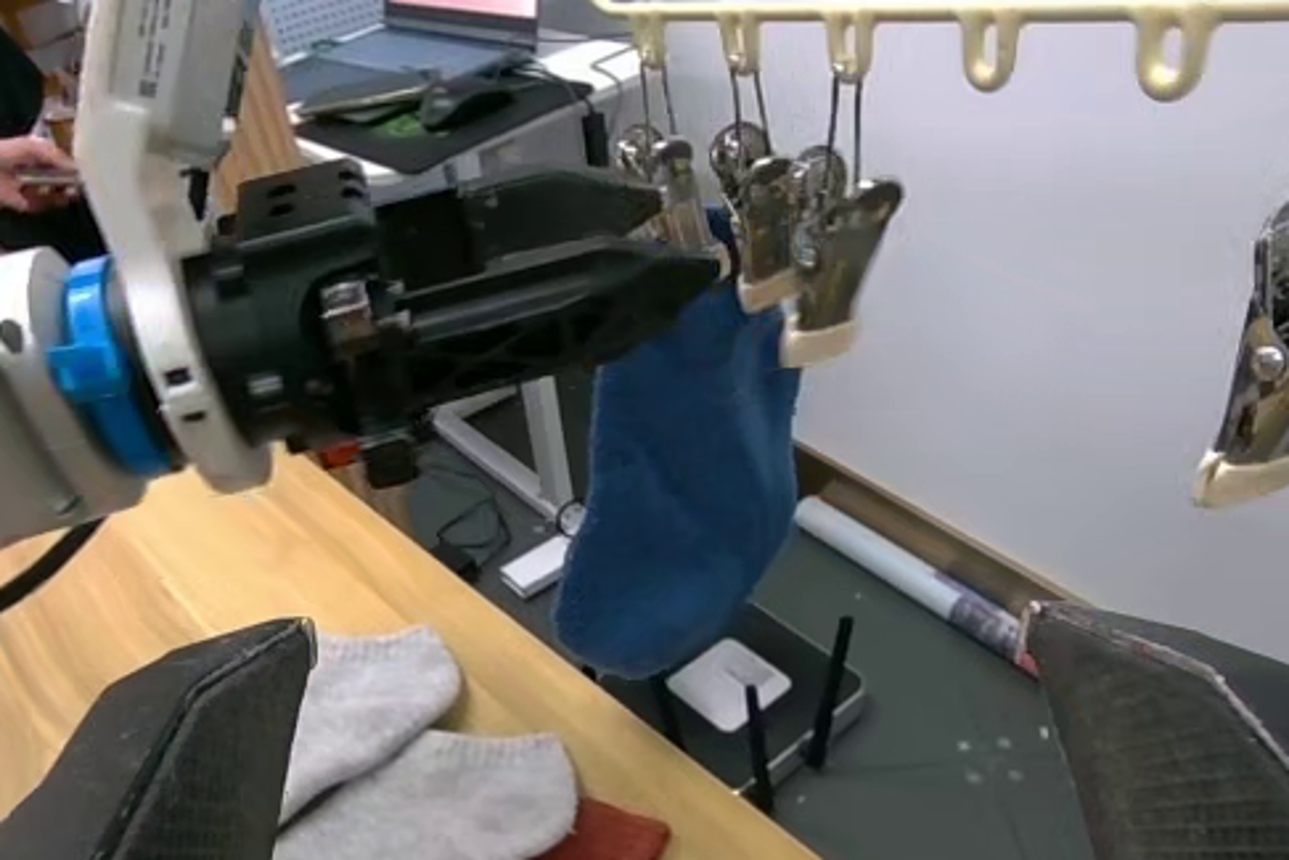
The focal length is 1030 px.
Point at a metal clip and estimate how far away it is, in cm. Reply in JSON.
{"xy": [821, 326], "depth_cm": 25.6}
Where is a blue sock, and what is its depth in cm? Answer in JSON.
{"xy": [692, 443], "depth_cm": 34.4}
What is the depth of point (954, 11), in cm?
19.7
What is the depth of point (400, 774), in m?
0.391
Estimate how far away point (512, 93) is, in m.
1.177
